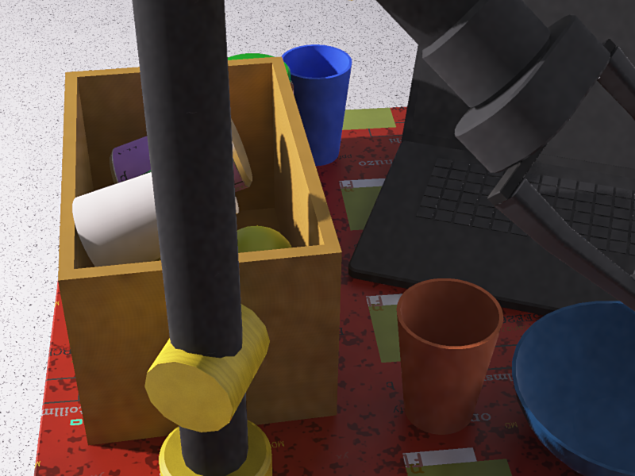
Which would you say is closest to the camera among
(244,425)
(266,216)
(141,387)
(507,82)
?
(507,82)

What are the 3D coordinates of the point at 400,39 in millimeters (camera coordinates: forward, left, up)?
(2849, -225, 539)

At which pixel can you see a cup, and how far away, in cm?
(442, 369), 78.7 cm

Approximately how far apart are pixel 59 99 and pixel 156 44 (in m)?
2.109

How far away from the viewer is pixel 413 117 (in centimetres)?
116.5

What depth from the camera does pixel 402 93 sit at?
261.9 centimetres

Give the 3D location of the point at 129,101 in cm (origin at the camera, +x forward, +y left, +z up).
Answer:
(97.9, 17.5, 12.7)

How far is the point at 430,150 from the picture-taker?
115.4 centimetres

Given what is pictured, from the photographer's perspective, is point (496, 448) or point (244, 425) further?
point (496, 448)

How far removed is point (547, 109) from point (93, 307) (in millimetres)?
383

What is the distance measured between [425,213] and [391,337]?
17.4 cm

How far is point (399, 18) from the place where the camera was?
51.8 cm

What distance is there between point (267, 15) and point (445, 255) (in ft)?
6.783

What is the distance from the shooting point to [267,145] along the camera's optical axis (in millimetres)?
1034

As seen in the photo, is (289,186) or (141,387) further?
(289,186)

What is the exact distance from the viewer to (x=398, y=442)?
2.747ft

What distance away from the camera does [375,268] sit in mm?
991

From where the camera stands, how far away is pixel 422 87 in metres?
1.161
